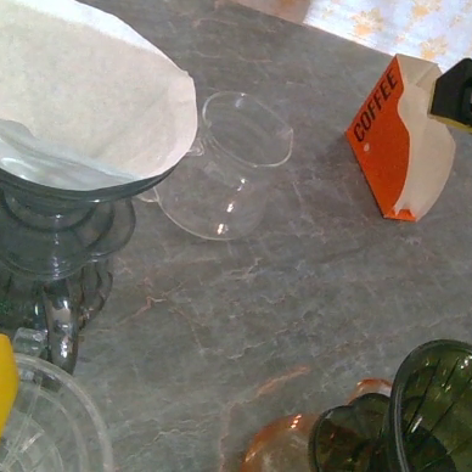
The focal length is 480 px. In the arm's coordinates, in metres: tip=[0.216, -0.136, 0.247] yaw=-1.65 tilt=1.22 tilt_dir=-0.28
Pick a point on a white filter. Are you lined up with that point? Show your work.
White filter: at (62, 83)
Going straight down, the gripper lands: below the image
Offset right in the image ≈ -0.058 m
Offset up in the image ≈ 0.147 m
Image right, in the arm's axes = (cos(yaw), sin(yaw)) = (cos(-1.65), sin(-1.65)) = (-0.079, -0.997)
Image up, in the arm's axes = (-sin(yaw), cos(yaw)) = (0.997, -0.079)
Move = offset right · image right + offset up · image up = -0.058 · (-0.079, -0.997) + 0.147 · (0.997, -0.079) = (0.151, 0.046) m
Target = tip + move = (0.216, -0.136) + (0.151, 0.046) = (0.367, -0.090) m
Length of the move = √(0.151² + 0.046²) = 0.158 m
Lined up (within 0.02 m)? 0.158 ≥ 0.02, so no
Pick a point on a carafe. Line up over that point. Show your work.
Carafe: at (225, 168)
Going straight down, the gripper lands: below the image
Offset right in the image ≈ 0.093 m
Offset up in the image ≈ 0.282 m
Image right, in the arm's axes = (cos(yaw), sin(yaw)) = (cos(-1.65), sin(-1.65)) = (-0.079, -0.997)
Image up, in the arm's axes = (-sin(yaw), cos(yaw)) = (0.997, -0.079)
Move = offset right · image right + offset up · image up = 0.093 · (-0.079, -0.997) + 0.282 · (0.997, -0.079) = (0.274, -0.115) m
Target = tip + move = (0.216, -0.136) + (0.274, -0.115) = (0.490, -0.251) m
Length of the move = √(0.274² + (-0.115)²) = 0.297 m
Lined up before the move (within 0.02 m)? 0.297 ≥ 0.02, so no
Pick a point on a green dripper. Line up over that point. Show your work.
Green dripper: at (445, 405)
Going straight down, the gripper lands: below the image
Offset right in the image ≈ 0.165 m
Offset up in the image ≈ 0.038 m
Image right, in the arm's axes = (cos(yaw), sin(yaw)) = (cos(-1.65), sin(-1.65)) = (-0.079, -0.997)
Image up, in the arm's axes = (-sin(yaw), cos(yaw)) = (0.997, -0.079)
Move = offset right · image right + offset up · image up = 0.165 · (-0.079, -0.997) + 0.038 · (0.997, -0.079) = (0.025, -0.168) m
Target = tip + move = (0.216, -0.136) + (0.025, -0.168) = (0.241, -0.304) m
Length of the move = √(0.025² + (-0.168)²) = 0.170 m
Lined up before the move (within 0.02 m)? 0.170 ≥ 0.02, so no
